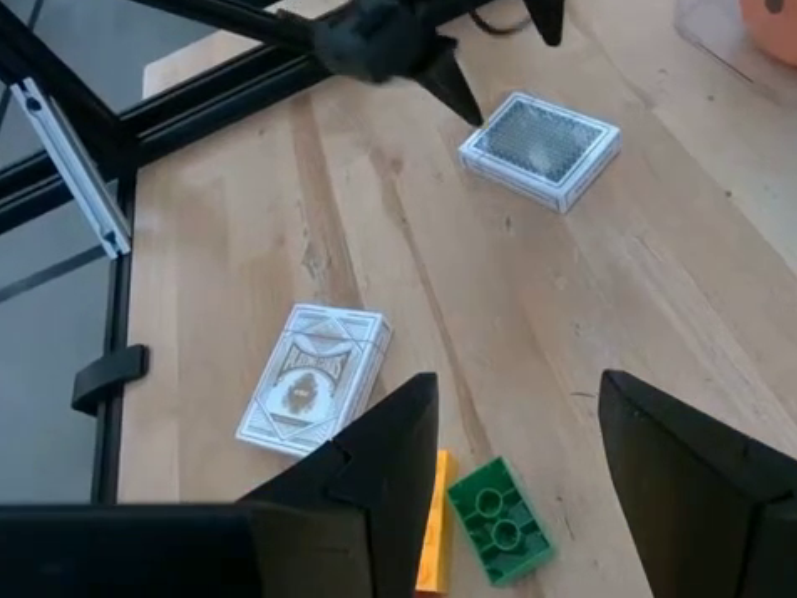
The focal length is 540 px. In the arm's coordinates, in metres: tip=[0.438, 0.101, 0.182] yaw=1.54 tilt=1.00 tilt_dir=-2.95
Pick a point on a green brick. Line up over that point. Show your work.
Green brick: at (504, 531)
Where the gripper would land: (609, 547)
Error right in the image ≈ -0.044 m
Error up in the image ≈ 0.007 m
Image right, in the arm's axes = (cos(yaw), sin(yaw)) = (cos(1.54), sin(1.54)) = (0.031, 1.000)
Image up, in the arm's axes = (-sin(yaw), cos(yaw)) = (-1.000, 0.031)
Move = error right · image right + error up · image up = -0.044 · (0.031, 1.000) + 0.007 · (-1.000, 0.031) = (-0.008, -0.044) m
Target = tip + move = (0.438, 0.101) + (-0.008, -0.044) = (0.430, 0.057) m
Distance to move = √((-0.008)² + (-0.044)²) = 0.045 m
Lined up before moving (within 0.02 m)? 0.045 ≥ 0.02, so no
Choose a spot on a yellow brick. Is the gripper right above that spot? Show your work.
Yellow brick: at (434, 567)
Where the gripper would land: (609, 547)
Error right in the image ≈ -0.076 m
Error up in the image ≈ -0.008 m
Image right, in the arm's axes = (cos(yaw), sin(yaw)) = (cos(1.54), sin(1.54)) = (0.031, 1.000)
Image up, in the arm's axes = (-sin(yaw), cos(yaw)) = (-1.000, 0.031)
Move = error right · image right + error up · image up = -0.076 · (0.031, 1.000) + (-0.008) · (-1.000, 0.031) = (0.006, -0.076) m
Target = tip + move = (0.438, 0.101) + (0.006, -0.076) = (0.444, 0.025) m
Distance to move = √(0.006² + (-0.076)²) = 0.076 m
Lined up (within 0.02 m)? 0.076 ≥ 0.02, so no
